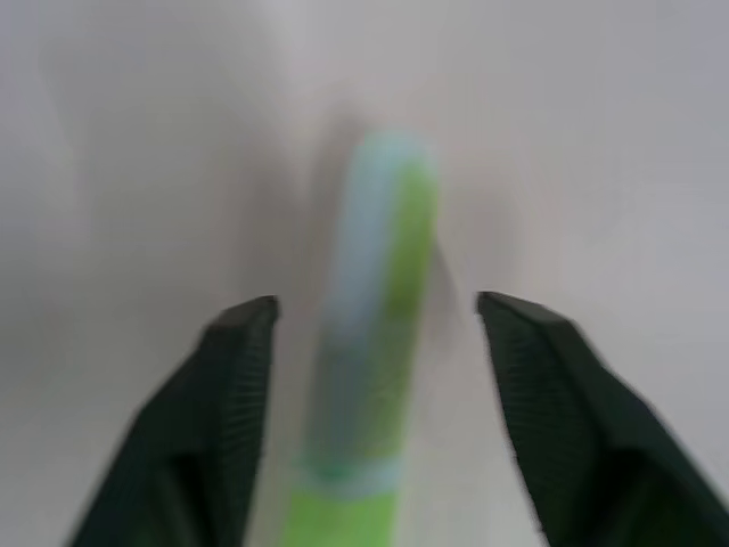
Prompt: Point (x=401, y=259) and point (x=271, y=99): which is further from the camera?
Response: point (x=271, y=99)

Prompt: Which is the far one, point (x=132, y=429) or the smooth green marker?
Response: smooth green marker

